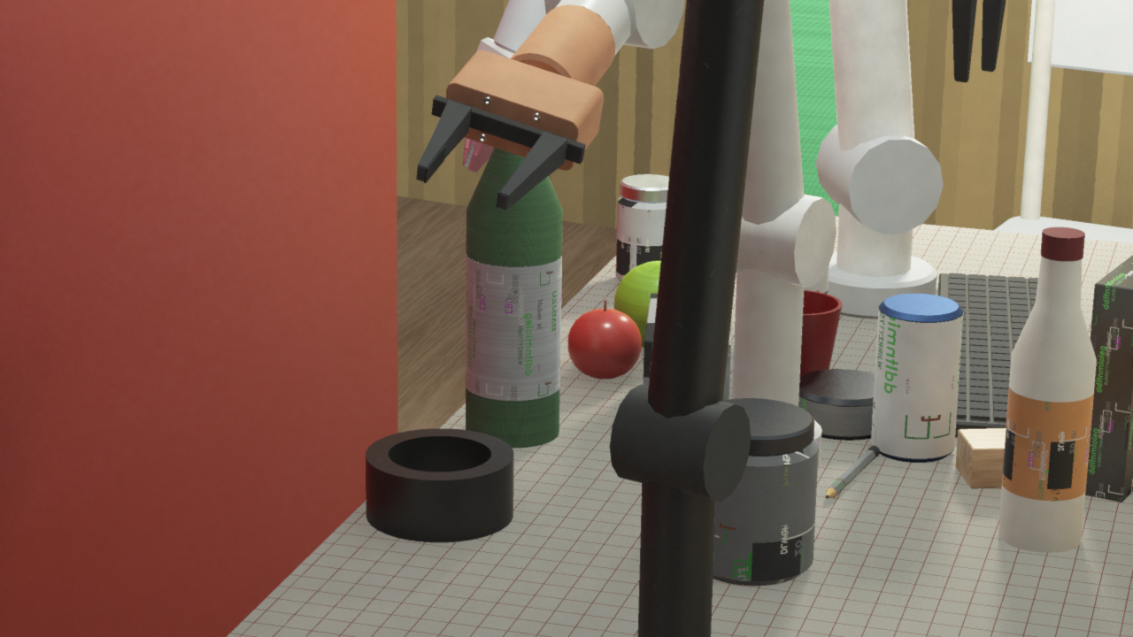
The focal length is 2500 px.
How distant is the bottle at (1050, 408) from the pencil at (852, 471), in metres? 0.21
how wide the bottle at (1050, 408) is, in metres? 0.06
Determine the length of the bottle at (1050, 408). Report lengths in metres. 0.24
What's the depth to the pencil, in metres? 1.93
